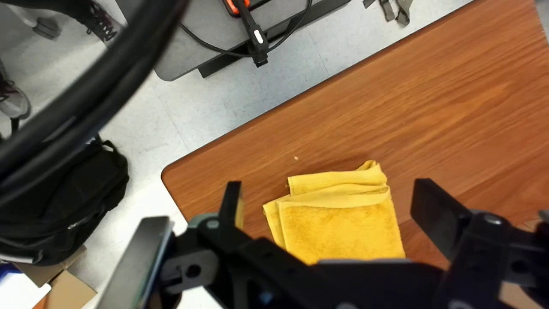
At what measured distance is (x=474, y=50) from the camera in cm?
44.6

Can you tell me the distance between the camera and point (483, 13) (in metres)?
0.437

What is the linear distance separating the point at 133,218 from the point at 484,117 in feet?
3.761

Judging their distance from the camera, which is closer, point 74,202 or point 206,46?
point 206,46

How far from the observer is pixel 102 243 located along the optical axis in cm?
119.3

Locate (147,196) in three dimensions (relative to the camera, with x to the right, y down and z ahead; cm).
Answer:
(-47.9, 15.0, 117.2)

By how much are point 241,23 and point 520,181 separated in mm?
493

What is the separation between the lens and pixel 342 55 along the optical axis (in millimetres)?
1140

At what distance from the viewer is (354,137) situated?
46.7 centimetres

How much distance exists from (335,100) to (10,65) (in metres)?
1.197

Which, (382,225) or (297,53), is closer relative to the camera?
(382,225)

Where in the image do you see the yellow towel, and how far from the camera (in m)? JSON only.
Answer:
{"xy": [343, 231], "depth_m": 0.483}

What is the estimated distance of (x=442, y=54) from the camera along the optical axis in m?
0.445

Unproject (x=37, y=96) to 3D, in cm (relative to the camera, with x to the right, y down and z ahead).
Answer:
(-83.5, -20.7, 110.2)

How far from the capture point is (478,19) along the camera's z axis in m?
0.438

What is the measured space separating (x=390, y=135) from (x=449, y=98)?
3.88 inches

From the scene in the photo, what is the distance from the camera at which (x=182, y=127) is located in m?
1.135

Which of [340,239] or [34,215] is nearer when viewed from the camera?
[340,239]
